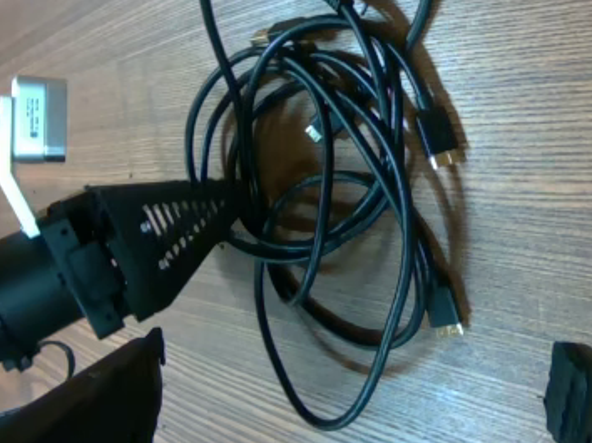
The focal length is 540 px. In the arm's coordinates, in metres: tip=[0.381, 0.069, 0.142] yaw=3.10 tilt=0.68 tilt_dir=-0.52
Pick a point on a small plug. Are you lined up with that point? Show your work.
Small plug: pixel (440, 144)
Going straight down, the gripper lands at: (586, 215)
Gap right in the image: about -0.064 m
Gap up in the image: about 0.024 m
Image right, in the arm's axes = (cos(yaw), sin(yaw)) = (cos(3.10), sin(3.10)) = (-0.999, 0.042)
Image up, in the arm's axes = (-sin(yaw), cos(yaw)) = (-0.042, -0.999)
Move = gap right * image right + gap up * image up = -0.064 * (-0.999, 0.042) + 0.024 * (-0.042, -0.999) = (0.063, -0.027) m
Goal = tip + move = (0.381, 0.069) + (0.063, -0.027) = (0.444, 0.042) m
Length of the move = sqrt(0.063^2 + (-0.027)^2) = 0.069 m
Lined up (within 0.02 m)? 0.069 >= 0.02, so no
